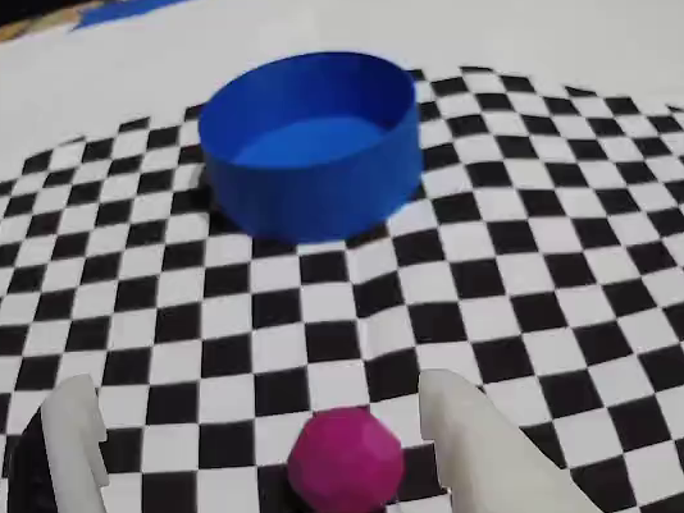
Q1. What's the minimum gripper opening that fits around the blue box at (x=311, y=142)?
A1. 3.6 in.

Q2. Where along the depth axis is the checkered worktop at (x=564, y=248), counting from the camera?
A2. 11.3 in.

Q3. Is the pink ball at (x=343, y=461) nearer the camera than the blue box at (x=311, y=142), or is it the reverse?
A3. The pink ball.

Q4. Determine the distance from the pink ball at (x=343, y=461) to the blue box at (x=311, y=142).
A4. 8.1 in.

